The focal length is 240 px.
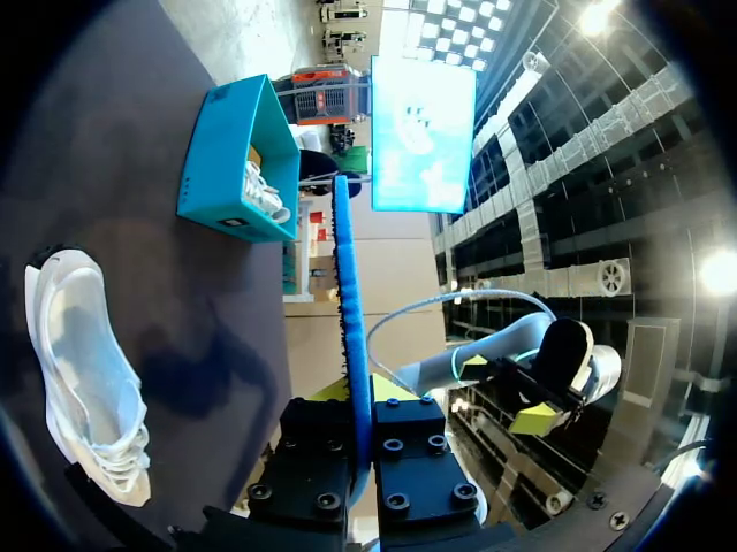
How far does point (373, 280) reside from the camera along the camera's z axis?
239.0cm

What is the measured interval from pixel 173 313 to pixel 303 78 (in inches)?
122.84

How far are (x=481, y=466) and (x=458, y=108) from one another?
8.255m

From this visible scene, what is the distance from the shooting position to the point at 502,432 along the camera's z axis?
486.0 cm

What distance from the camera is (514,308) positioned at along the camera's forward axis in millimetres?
5556

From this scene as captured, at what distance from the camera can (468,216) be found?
7127mm

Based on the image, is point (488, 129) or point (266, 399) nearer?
point (266, 399)

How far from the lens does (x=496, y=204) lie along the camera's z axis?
562.5cm

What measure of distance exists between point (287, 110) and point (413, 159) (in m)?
2.260

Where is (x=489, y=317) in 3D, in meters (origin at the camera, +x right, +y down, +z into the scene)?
(3.744, 1.092, 6.635)

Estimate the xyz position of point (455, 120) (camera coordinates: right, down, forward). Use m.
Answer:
(0.540, -0.978, 1.162)

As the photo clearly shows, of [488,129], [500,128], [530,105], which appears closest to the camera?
[530,105]

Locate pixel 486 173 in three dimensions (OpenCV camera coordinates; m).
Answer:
(3.481, -3.146, 5.915)

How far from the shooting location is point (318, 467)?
2.30 inches

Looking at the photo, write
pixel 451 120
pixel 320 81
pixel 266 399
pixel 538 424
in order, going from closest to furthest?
pixel 538 424
pixel 266 399
pixel 451 120
pixel 320 81

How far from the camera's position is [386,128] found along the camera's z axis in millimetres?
1214

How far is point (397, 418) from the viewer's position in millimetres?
73

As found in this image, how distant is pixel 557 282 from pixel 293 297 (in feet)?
16.381

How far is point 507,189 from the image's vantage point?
16.715 ft

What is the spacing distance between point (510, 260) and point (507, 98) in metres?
4.339

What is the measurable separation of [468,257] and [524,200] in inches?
125.34

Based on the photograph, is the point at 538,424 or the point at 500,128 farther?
the point at 500,128

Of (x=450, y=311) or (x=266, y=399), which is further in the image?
(x=450, y=311)
